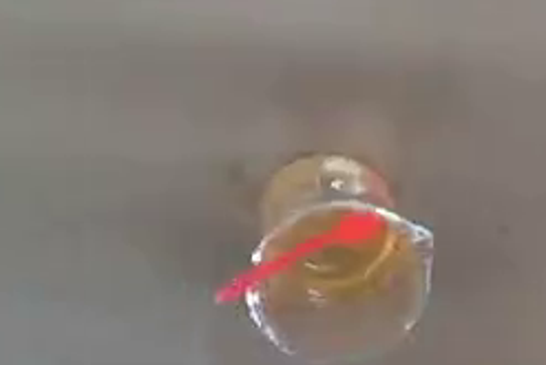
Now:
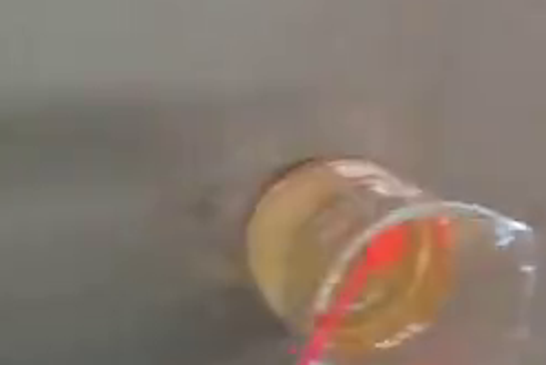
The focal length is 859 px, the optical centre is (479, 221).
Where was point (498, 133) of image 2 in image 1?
[476, 156]
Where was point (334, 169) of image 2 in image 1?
[324, 162]
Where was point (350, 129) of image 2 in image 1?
[352, 135]
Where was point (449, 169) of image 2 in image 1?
[431, 177]
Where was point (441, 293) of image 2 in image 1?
[387, 271]
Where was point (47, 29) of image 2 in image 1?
[140, 38]
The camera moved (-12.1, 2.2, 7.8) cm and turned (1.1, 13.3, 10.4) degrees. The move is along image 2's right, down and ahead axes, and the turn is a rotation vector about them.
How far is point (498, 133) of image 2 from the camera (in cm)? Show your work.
In image 1: (476, 156)
Lens distortion: small
Corrected for the turn = (476, 156) rotated by (-1.1, -13.3, -10.4) degrees = (263, 191)
Parallax in x = 263 − 498 = -235 px
Pixels from centre = 263 − 479 = -216 px
Depth = (focal length × move right − pixels from centre × move ahead) / parallax = (859 × (-12.1) − (-216) × 7.8) / (-235) = (-10393.9 − (-1684.8)) / (-235) = -8709.1 / (-235) = 37.1 cm
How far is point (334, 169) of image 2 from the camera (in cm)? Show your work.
In image 1: (324, 162)
Lens distortion: small
Corrected for the turn = (324, 162) rotated by (-1.1, -13.3, -10.4) degrees = (99, 225)
Parallax in x = 99 − 334 = -235 px
Pixels from centre = 99 − 479 = -380 px
Depth = (focal length × move right − pixels from centre × move ahead) / parallax = (859 × (-12.1) − (-380) × 7.8) / (-235) = (-10393.9 − (-2964)) / (-235) = -7429.9 / (-235) = 31.6 cm
